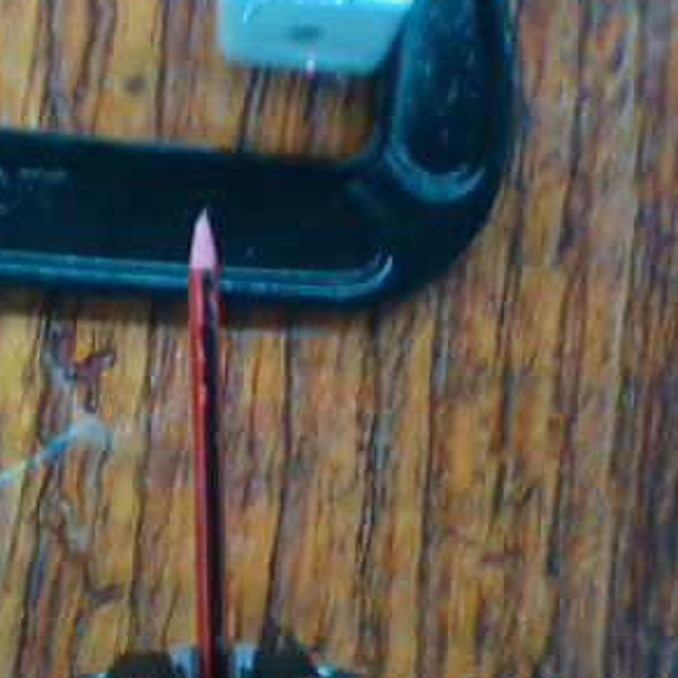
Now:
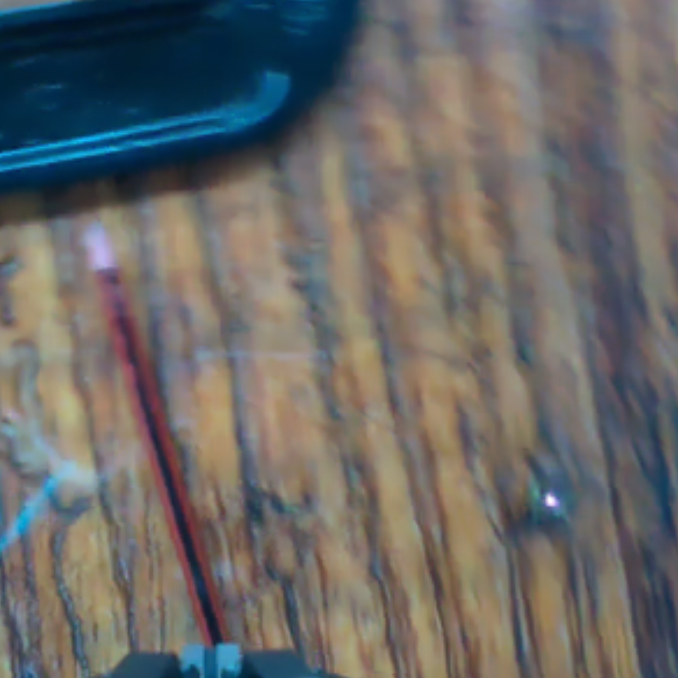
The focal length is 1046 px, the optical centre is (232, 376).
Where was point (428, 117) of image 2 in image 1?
[519, 322]
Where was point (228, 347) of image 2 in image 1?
[285, 483]
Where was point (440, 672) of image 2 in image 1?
out of view
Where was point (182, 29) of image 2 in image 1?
[319, 192]
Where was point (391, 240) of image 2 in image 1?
[458, 426]
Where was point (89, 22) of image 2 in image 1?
[236, 164]
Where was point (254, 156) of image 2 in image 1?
[353, 317]
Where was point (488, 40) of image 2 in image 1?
[593, 269]
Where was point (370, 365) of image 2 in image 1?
[406, 536]
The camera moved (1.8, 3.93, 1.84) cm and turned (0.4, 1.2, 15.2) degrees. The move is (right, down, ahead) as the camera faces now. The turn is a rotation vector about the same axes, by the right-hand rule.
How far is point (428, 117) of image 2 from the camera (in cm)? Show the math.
In image 1: (519, 322)
Lens distortion: small
With the camera's turn undone = (519, 322) rotated by (-0.4, -1.2, -15.2) degrees = (473, 259)
Shift in y = 259 - 117 = 142 px
Pixels from centre = 259 - 376 = -117 px
Depth = (focal length * move down - pixels from centre * move ahead) / shift = (1046 * 3.93 - (-117) * 1.84) / 142 = (4110.78 - (-215.28)) / 142 = 4326.06 / 142 = 30.5 cm
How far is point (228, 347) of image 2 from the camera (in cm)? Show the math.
In image 1: (285, 483)
Lens distortion: small
With the camera's turn undone = (285, 483) rotated by (-0.4, -1.2, -15.2) degrees = (290, 475)
Shift in y = 475 - 347 = 128 px
Pixels from centre = 475 - 376 = 99 px
Depth = (focal length * move down - pixels from centre * move ahead) / shift = (1046 * 3.93 - 99 * 1.84) / 128 = (4110.78 - 182.16) / 128 = 3928.62 / 128 = 30.7 cm
